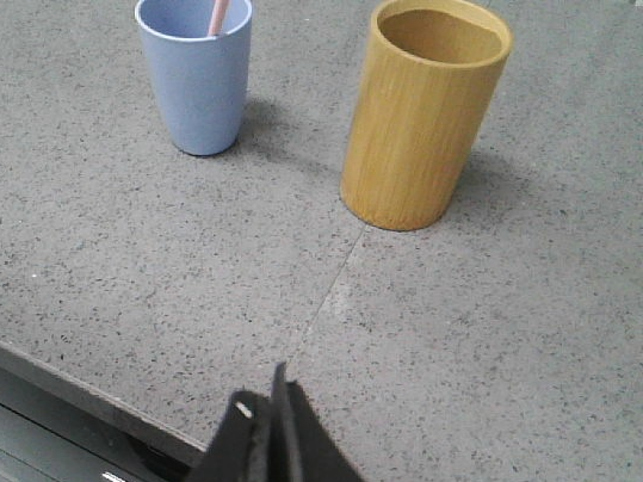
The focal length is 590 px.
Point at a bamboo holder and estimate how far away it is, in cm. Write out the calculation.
Position in the image: (421, 142)
Edge pixels: (358, 102), (480, 124)
Size in pixels = √((480 − 358)² + (124 − 102)²) = 124 px
Real size ≈ 7.4 cm
Distance = focal length × real size / size in pixels = 590 × 7.4 / 124 = 35.2 cm
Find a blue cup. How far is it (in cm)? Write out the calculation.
Position in the image: (198, 70)
Edge pixels: (150, 77), (247, 77)
Size in pixels = 247 − 150 = 97 px
Real size ≈ 6.8 cm
Distance = focal length × real size / size in pixels = 590 × 6.8 / 97 = 41.4 cm
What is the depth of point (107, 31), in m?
0.578
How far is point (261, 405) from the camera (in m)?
0.104
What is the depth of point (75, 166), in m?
0.454
